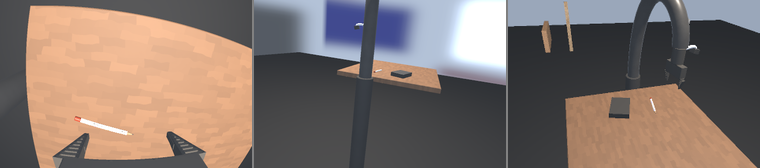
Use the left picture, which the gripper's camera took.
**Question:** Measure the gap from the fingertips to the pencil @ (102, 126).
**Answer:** about 14.2 cm

